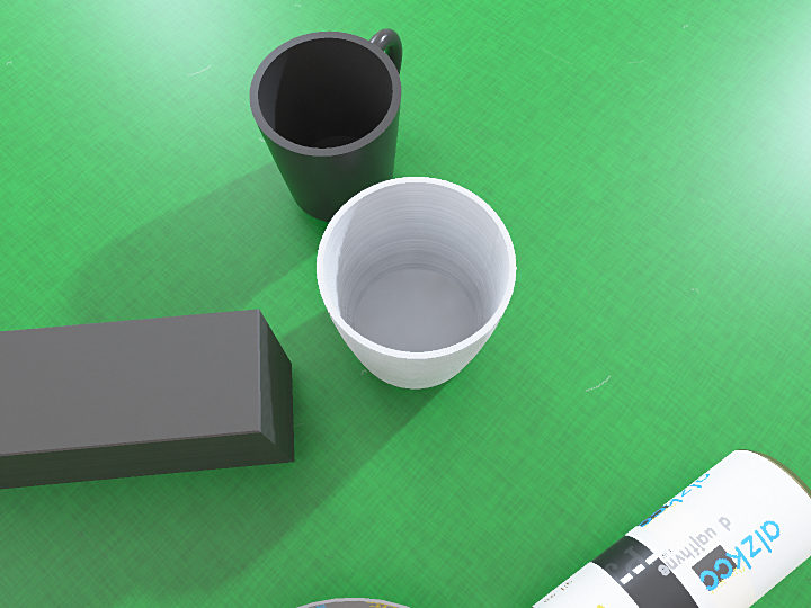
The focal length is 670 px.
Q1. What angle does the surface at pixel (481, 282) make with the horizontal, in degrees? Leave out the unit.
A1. 83

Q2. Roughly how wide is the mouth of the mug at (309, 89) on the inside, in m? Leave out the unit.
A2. 0.068

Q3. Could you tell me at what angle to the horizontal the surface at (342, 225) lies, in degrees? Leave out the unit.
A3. 87

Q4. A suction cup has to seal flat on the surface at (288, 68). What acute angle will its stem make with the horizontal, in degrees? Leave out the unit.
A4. 4

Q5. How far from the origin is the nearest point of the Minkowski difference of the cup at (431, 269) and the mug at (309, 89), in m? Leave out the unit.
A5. 0.025

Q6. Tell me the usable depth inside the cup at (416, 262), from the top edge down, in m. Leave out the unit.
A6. 0.083

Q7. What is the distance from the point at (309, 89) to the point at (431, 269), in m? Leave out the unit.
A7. 0.123

